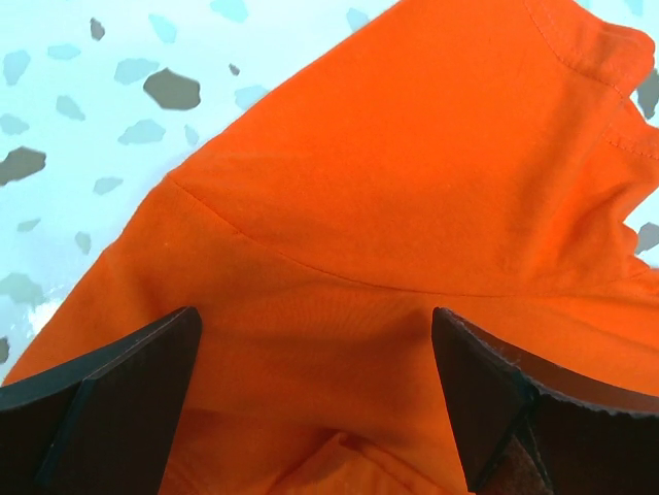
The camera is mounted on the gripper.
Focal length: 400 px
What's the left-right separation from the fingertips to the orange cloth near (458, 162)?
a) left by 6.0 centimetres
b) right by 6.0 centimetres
b) right by 6.0 centimetres
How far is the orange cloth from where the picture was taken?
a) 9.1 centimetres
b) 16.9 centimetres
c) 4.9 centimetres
b) 16.9 centimetres
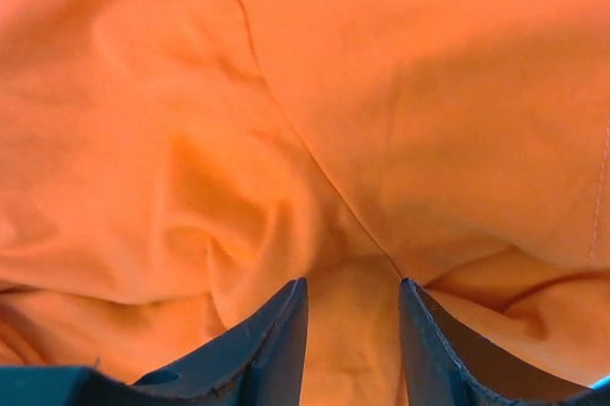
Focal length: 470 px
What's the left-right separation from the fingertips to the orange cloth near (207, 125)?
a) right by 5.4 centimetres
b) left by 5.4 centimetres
b) left by 5.4 centimetres
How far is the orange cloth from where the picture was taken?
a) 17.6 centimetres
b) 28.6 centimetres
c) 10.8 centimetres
a) 17.6 centimetres
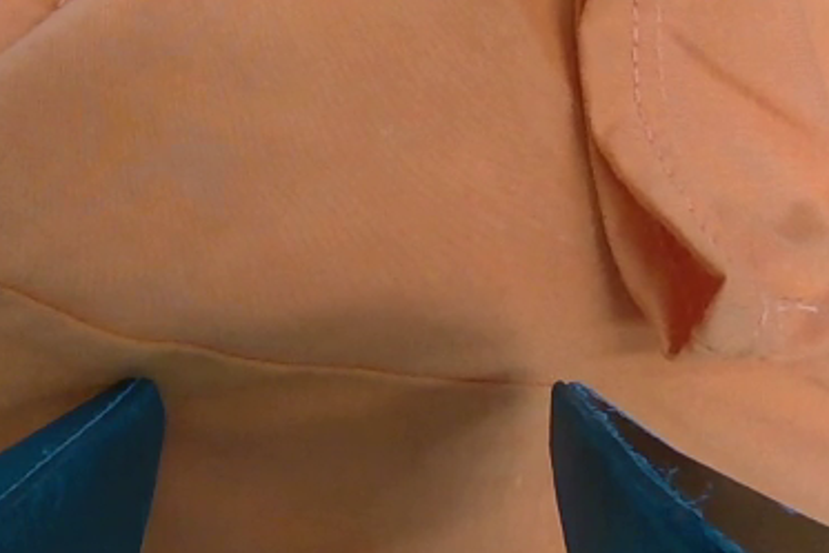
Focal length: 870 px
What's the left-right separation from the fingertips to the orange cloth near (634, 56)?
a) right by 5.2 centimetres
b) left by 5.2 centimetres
a) right by 5.2 centimetres
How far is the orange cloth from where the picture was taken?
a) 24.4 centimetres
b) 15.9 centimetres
b) 15.9 centimetres
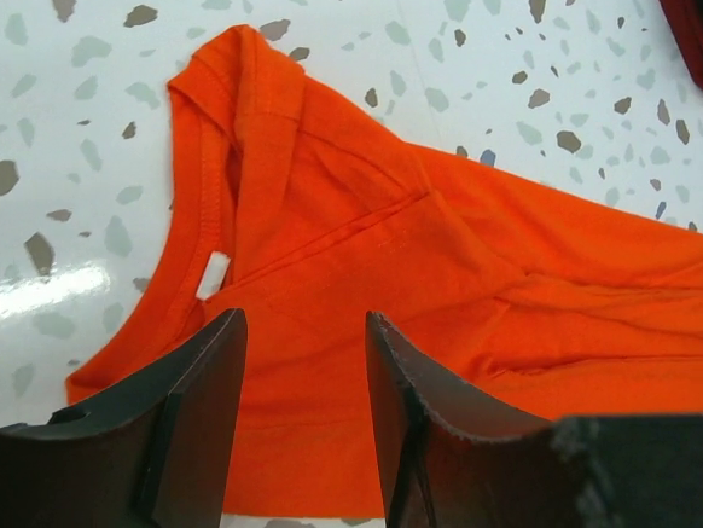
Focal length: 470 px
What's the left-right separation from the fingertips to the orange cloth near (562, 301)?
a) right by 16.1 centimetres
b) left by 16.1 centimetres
a) right by 16.1 centimetres
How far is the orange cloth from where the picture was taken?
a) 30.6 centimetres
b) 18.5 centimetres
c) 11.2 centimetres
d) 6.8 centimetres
a) 30.6 centimetres
